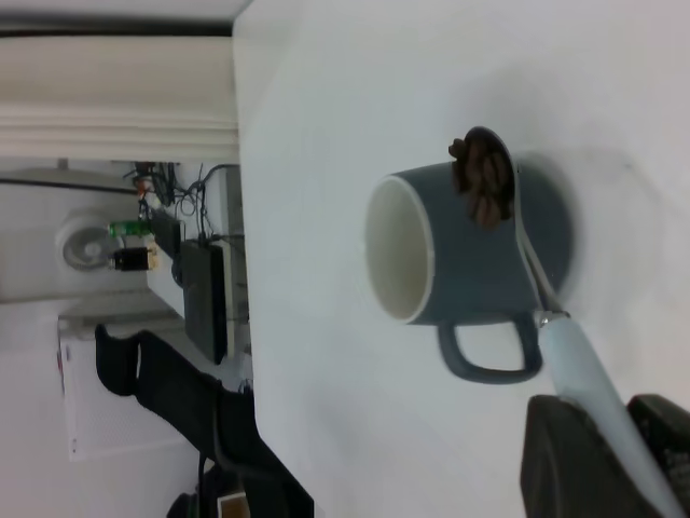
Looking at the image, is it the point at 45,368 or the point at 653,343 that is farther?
the point at 45,368

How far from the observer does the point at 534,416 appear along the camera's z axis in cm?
11.9

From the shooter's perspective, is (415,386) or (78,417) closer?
(415,386)

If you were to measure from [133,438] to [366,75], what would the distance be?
2922 millimetres

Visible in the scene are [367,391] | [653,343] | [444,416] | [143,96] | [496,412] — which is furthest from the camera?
[143,96]

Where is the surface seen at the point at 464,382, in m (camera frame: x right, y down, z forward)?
(0.086, 0.081, 0.455)

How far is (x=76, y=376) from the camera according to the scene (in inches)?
118.48

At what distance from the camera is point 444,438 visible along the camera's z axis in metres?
0.49

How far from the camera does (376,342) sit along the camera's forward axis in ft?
1.89

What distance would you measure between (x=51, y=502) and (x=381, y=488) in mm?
2982

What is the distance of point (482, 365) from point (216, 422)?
1.95 meters

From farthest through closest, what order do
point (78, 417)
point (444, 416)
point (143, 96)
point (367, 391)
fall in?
point (78, 417)
point (143, 96)
point (367, 391)
point (444, 416)

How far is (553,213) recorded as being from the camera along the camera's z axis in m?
0.34

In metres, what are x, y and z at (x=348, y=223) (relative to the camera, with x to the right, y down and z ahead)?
(0.008, -0.038, 0.606)

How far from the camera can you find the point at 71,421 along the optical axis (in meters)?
3.00

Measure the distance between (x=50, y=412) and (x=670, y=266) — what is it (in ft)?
10.53

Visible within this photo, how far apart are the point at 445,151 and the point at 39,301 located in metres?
2.97

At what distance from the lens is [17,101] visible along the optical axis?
0.85 m

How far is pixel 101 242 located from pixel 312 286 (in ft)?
7.95

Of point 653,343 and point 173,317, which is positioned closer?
point 653,343

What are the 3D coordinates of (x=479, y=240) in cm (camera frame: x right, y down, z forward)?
(6.7, -1.2, 31.6)

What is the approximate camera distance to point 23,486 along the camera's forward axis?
3.04 metres

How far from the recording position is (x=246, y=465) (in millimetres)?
2160
